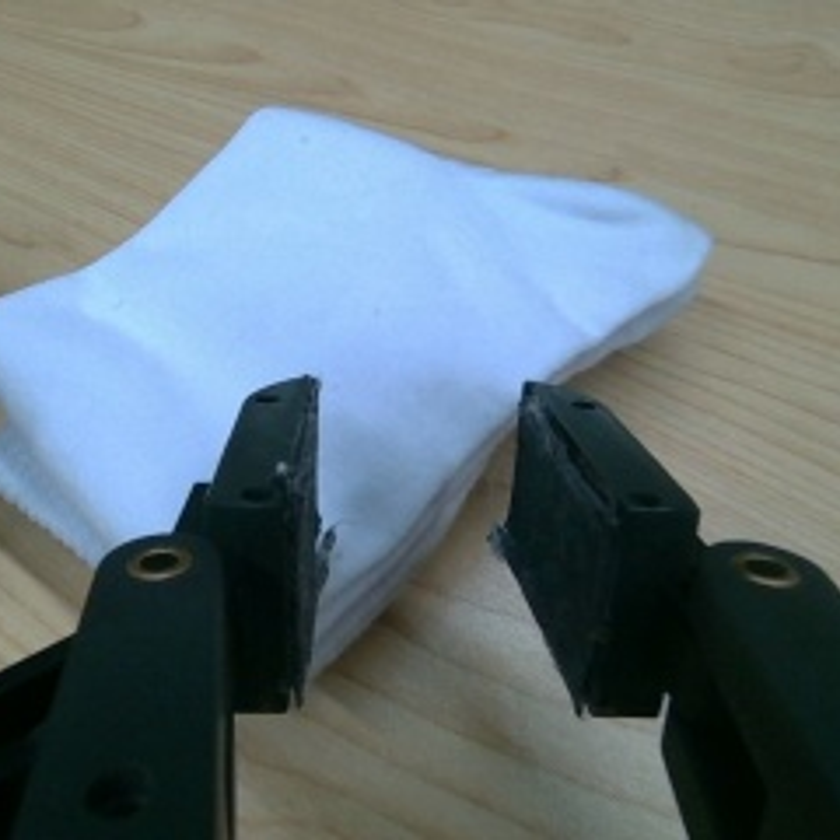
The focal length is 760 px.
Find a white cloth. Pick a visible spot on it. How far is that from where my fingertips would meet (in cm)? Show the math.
Where the fingertips would meet: pixel (415, 464), depth ≈ 11.2 cm
White cloth: pixel (355, 260), depth ≈ 12.3 cm
Forward = object depth − fingertip depth = 12.3 − 11.2 = 1.1 cm
Right of the fingertips ≈ -0.9 cm
Down from the fingertips ≈ -3.2 cm
Straight-line distance = √(forward² + right² + down²) = √(1.1² + (-0.9)² + (-3.2)²) = 3.5 cm
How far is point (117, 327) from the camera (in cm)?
13.4
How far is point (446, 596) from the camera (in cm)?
13.6
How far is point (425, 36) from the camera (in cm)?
23.5
